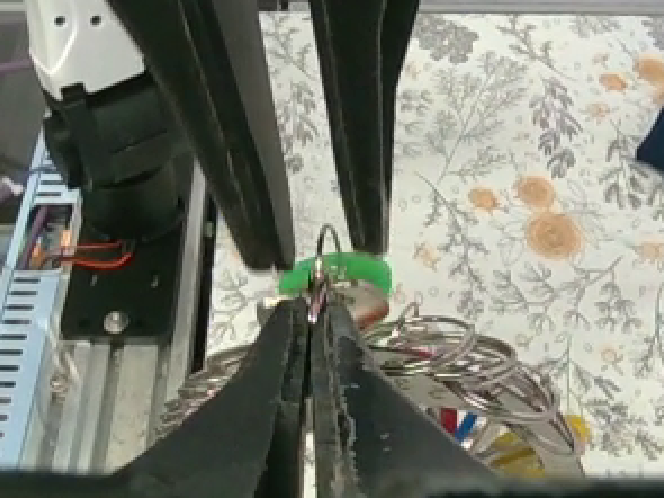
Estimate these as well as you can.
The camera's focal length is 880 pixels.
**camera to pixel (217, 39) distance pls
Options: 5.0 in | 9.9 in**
5.0 in

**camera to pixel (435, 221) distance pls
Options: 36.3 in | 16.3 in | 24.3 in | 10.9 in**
24.3 in

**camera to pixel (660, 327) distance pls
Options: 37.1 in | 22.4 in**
22.4 in

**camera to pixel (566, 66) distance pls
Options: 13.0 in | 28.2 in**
28.2 in

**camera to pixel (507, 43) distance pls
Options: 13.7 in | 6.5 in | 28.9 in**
28.9 in

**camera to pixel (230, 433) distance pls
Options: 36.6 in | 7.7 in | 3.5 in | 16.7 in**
3.5 in

